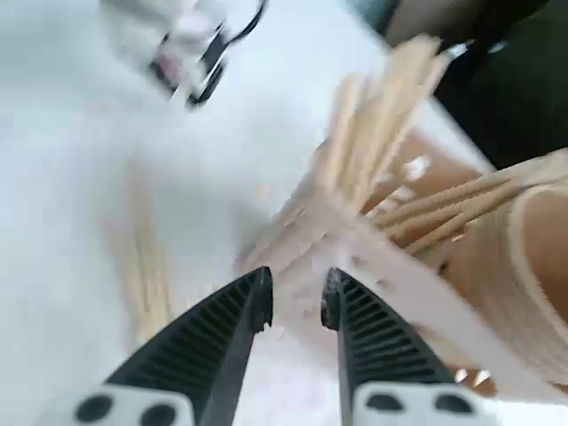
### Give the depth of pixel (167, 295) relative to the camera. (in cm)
Around 32.4 cm

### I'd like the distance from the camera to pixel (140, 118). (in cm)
Around 40.3 cm

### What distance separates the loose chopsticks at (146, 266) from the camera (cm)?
Around 33.0 cm

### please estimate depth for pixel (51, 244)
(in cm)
Around 31.3 cm

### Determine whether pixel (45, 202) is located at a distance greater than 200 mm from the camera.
Yes

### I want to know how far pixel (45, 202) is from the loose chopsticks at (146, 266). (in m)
Around 0.097 m

